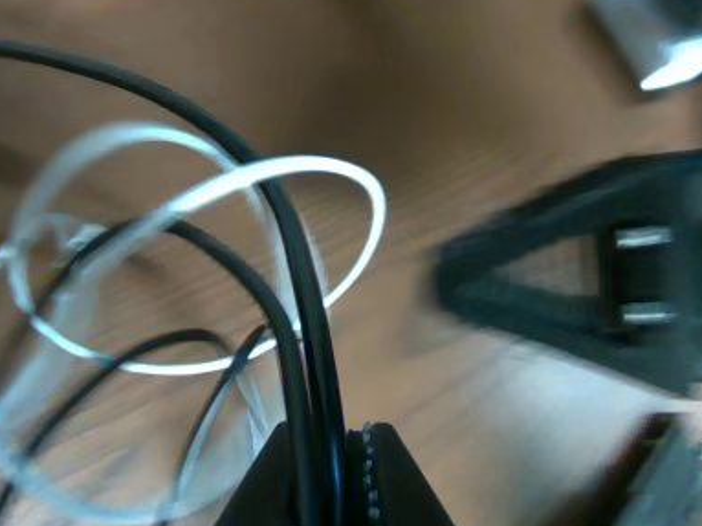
quick q: the surface at (x=482, y=422) under 20 centimetres from the cam? Format: JSON -> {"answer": false}
quick q: the surface at (x=125, y=259) under 10 centimetres from the cam? Format: JSON -> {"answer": false}
quick q: the surface at (x=154, y=22) under 10 centimetres from the cam? Format: JSON -> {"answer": false}
